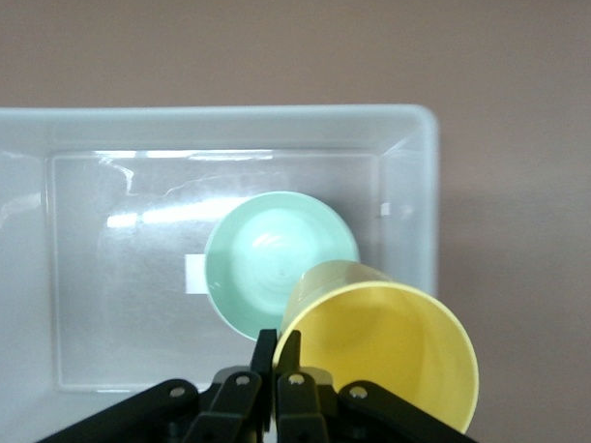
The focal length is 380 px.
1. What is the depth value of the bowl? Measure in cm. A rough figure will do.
34
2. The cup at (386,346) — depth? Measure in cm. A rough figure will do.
20
